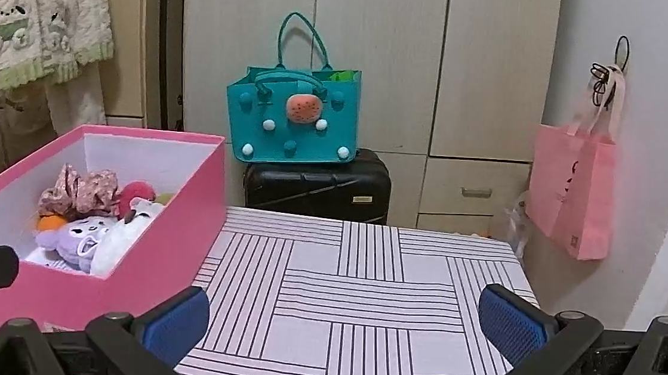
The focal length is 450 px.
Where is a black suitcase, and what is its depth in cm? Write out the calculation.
Position in the image: (354, 190)
Edges: (245, 171), (390, 189)
Size in the image = sqrt((390 - 245)^2 + (189 - 171)^2) = 146 px
True size: about 35.3 cm
Distance from the camera = focal length * true size / size in the image = 450 * 35.3 / 146 = 108.8 cm
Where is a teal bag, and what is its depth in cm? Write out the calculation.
Position in the image: (288, 115)
Edges: (227, 86), (360, 88)
Size in the image = sqrt((360 - 227)^2 + (88 - 86)^2) = 133 px
True size: about 30.3 cm
Distance from the camera = focal length * true size / size in the image = 450 * 30.3 / 133 = 102.5 cm
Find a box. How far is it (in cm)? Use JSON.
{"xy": [181, 163], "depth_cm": 51.6}
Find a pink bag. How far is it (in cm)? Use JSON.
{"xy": [573, 171], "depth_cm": 95.7}
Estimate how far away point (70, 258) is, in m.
0.392
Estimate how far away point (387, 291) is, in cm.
45.1
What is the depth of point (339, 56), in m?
1.155
